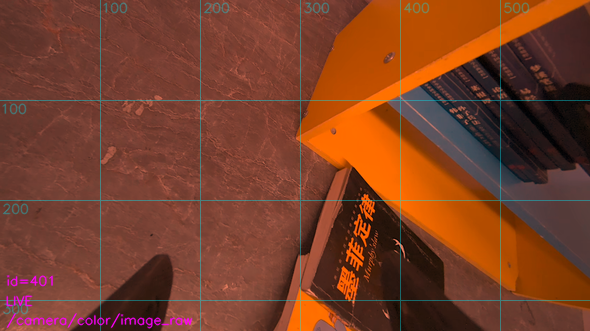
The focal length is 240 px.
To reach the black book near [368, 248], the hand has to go right.
